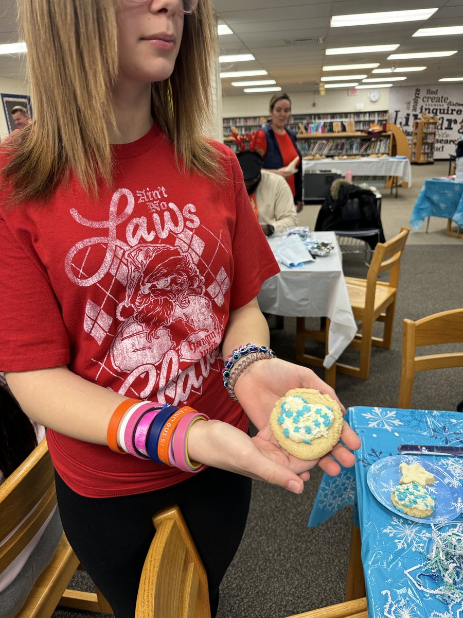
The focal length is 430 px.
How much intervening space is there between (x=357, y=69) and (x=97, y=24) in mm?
11799

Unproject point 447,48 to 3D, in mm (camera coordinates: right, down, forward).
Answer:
(4359, -5253, 8648)

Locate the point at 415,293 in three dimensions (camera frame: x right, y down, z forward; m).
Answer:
(1.78, -0.15, 4.14)

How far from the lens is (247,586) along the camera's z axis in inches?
61.9

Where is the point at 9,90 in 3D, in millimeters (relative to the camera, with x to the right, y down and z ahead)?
(-4076, -3991, 7844)

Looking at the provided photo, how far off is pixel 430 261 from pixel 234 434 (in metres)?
5.15

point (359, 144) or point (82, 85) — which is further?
point (359, 144)

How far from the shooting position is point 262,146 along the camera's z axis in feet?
14.2

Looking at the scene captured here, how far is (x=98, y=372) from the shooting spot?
72 cm

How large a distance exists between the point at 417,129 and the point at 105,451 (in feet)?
53.0

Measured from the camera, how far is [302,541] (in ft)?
5.69

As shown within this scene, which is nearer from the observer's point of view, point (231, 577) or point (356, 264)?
point (231, 577)

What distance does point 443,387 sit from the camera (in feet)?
8.65

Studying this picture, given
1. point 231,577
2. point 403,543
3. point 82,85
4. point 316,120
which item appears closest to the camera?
point 82,85

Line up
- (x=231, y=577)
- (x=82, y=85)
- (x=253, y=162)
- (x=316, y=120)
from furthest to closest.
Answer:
(x=316, y=120), (x=253, y=162), (x=231, y=577), (x=82, y=85)

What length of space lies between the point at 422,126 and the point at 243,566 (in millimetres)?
15412

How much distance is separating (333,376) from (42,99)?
2276mm

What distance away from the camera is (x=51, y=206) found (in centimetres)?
65

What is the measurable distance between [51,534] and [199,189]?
3.09 feet

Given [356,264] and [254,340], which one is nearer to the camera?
[254,340]

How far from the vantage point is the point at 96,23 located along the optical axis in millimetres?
604

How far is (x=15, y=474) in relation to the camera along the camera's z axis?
85 cm

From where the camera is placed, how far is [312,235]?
10.3 ft
